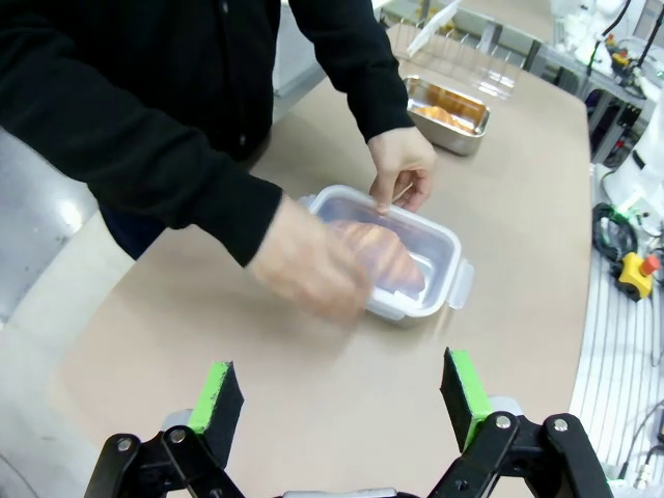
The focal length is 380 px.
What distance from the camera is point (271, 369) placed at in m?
0.40

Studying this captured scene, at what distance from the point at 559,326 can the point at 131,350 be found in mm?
564

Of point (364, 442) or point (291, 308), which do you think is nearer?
point (364, 442)

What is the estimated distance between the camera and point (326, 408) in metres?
0.38

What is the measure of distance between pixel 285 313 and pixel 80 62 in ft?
1.18

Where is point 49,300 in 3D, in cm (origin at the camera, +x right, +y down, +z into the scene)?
(-128.1, 20.7, 136.0)

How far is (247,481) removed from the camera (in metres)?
0.33

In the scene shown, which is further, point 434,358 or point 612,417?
point 612,417

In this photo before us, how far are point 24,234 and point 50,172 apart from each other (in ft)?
1.49

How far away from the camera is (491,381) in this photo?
411 mm

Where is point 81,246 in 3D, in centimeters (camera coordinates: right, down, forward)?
(-119.9, -3.9, 152.7)

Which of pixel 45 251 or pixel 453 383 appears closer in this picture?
pixel 453 383

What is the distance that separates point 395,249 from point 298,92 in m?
2.10

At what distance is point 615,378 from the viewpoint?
54.8 cm

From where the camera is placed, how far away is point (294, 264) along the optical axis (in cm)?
33.6

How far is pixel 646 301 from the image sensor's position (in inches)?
25.53

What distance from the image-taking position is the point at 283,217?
1.094 ft
